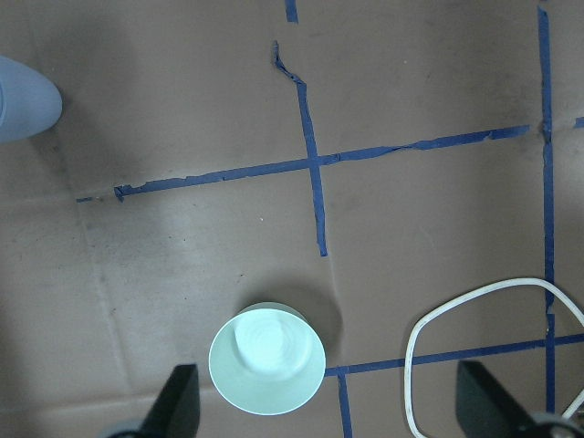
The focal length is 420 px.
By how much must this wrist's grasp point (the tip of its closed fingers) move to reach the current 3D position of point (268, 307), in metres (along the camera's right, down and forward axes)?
(-0.041, 0.034, 0.276)

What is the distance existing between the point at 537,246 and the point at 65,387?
1.812ft

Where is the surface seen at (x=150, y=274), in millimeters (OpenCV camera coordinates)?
(-160, 63, 456)

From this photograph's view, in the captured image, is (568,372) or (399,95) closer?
(399,95)

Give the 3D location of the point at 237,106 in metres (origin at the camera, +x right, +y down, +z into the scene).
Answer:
(-0.059, -0.109, 0.418)

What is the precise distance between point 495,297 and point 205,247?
12.60 inches

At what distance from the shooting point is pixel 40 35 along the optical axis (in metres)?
0.40

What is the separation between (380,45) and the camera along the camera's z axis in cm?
40.6

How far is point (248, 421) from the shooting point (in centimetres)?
49.5

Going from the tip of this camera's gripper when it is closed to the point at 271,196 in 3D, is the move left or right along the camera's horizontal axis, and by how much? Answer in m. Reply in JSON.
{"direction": "left", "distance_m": 0.038}

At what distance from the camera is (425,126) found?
1.386ft

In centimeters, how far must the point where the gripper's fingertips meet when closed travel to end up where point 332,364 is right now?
33.9

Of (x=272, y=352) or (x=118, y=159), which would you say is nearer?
(x=118, y=159)

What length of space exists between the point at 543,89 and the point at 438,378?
0.33 metres

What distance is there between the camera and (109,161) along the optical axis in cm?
43.0

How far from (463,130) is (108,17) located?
1.190 ft

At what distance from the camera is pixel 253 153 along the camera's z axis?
428 millimetres

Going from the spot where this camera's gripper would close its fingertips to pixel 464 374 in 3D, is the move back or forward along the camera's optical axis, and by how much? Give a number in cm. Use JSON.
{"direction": "back", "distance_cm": 2.1}

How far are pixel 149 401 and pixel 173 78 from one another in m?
0.36

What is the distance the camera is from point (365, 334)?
471 millimetres

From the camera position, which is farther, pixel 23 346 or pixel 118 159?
pixel 23 346

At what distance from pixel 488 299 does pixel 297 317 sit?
0.21 m

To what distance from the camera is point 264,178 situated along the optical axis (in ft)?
1.42

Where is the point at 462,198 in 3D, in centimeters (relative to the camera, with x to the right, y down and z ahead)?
(17.1, -1.8, 43.8)

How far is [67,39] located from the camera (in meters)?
0.41
